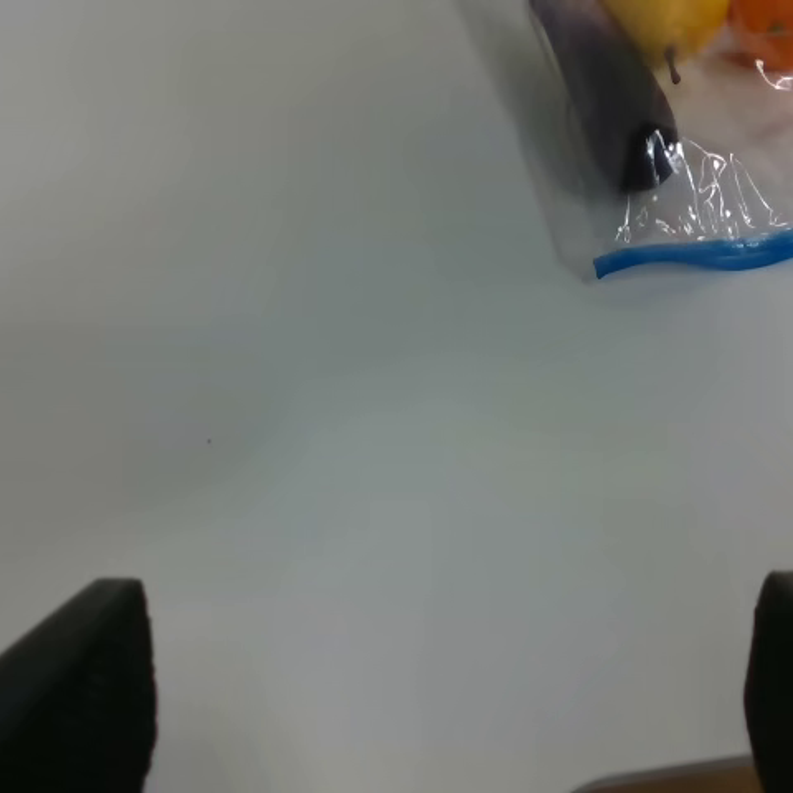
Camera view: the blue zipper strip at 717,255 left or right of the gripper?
right
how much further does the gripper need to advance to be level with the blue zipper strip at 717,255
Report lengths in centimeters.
31.6
